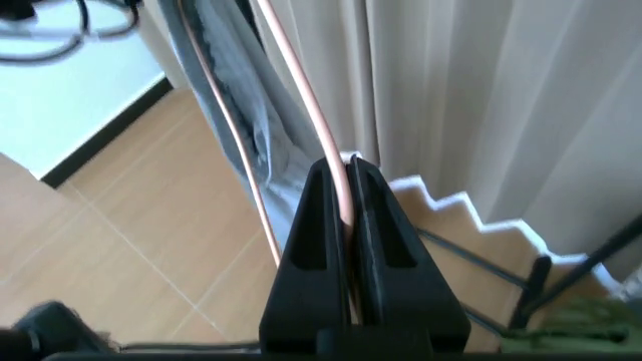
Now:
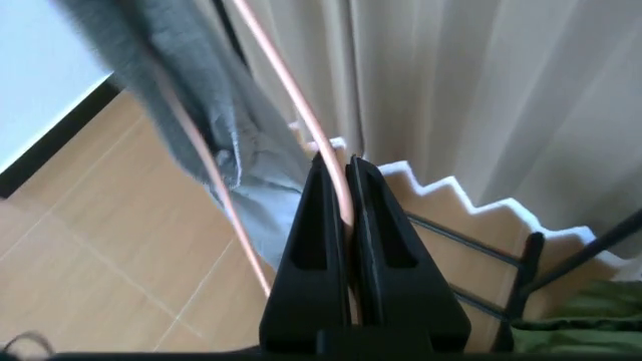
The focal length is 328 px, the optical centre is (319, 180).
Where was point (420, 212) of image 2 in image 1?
[432, 228]
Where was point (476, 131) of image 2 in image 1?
[485, 151]
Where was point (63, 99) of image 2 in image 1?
[113, 103]
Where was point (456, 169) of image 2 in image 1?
[467, 185]
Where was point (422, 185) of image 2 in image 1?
[435, 199]
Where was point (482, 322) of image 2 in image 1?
[482, 338]
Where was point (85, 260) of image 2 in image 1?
[119, 248]
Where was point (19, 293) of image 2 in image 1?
[61, 272]
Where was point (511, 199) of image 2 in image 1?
[520, 220]
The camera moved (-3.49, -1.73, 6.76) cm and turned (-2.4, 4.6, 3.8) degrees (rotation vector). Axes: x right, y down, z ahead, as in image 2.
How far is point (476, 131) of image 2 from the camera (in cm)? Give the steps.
Same point in image 1: (485, 151)
Lens distortion: small
Corrected for the turn = (485, 151) rotated by (2.4, -4.6, -3.8) degrees = (451, 129)
Disparity in x = 451 - 476 = -25 px
Pixels from centre = 451 - 319 = 132 px
Depth = (focal length × move right - pixels from centre × move ahead) / disparity = (328 × (-3.49) - 132 × 6.76) / (-25) = (-1144.72 - 892.32) / (-25) = -2037.04 / (-25) = 81.5 cm
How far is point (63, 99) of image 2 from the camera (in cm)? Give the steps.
Same point in image 1: (113, 103)
Lens distortion: small
Corrected for the turn = (113, 103) rotated by (2.4, -4.6, -3.8) degrees = (66, 99)
Disparity in x = 66 - 63 = 3 px, too small to triangulate
Estimated depth ≈ 146.2 cm
